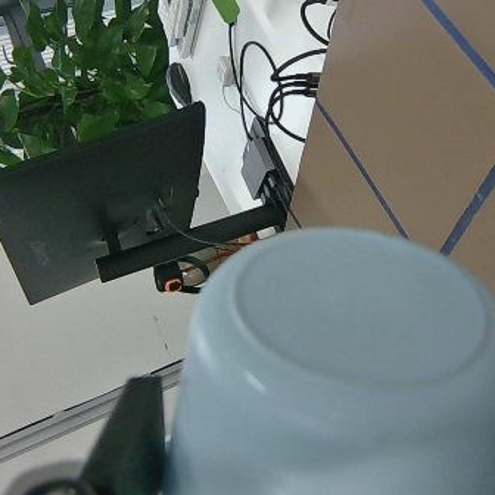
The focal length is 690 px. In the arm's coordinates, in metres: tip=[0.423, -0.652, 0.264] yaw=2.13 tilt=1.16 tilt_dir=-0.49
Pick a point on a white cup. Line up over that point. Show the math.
White cup: pixel (351, 369)
Spot straight below the gripper: right of the picture
Error right in the picture ~ 0.023 m (as if seen from straight overhead; perspective puts the point's pixel left of the landing spot)
Error up in the picture ~ 0.044 m
Picture right, in the arm's axes = (cos(yaw), sin(yaw)) = (cos(2.13), sin(2.13)) = (-0.531, 0.848)
Picture up, in the arm's axes = (-sin(yaw), cos(yaw)) = (-0.848, -0.531)
Move = error right * picture right + error up * picture up = 0.023 * (-0.531, 0.848) + 0.044 * (-0.848, -0.531) = (-0.050, -0.004) m
Goal = tip + move = (0.423, -0.652) + (-0.050, -0.004) = (0.373, -0.656) m
Distance to move = sqrt((-0.050)**2 + (-0.004)**2) = 0.050 m
Already lined up (within 0.02 m)? 0.050 >= 0.02, so no
